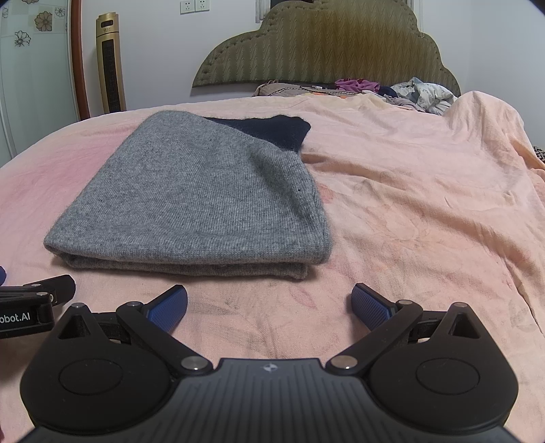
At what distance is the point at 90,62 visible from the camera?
0.988 meters

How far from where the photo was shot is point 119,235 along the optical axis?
0.488 feet

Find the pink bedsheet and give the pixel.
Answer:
[409,204]

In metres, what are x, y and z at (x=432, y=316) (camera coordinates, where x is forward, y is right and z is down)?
(0.081, 0.063, 0.034)

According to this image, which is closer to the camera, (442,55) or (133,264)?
(133,264)

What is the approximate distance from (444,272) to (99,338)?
19.7cm

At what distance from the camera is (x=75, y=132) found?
0.490m

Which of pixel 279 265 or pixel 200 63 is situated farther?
pixel 200 63

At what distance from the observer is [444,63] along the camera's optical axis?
4.453 ft

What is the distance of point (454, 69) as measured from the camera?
1.388 meters

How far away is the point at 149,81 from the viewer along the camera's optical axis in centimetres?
117.8

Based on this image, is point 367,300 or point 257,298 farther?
point 257,298

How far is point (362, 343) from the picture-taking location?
0.210ft

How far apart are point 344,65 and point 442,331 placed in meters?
1.686

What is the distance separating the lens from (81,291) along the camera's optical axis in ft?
0.450

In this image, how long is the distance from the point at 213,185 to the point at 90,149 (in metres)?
0.360

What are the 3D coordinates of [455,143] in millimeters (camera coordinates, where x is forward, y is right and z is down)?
(418, 392, -182)

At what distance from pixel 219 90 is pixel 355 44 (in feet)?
2.979
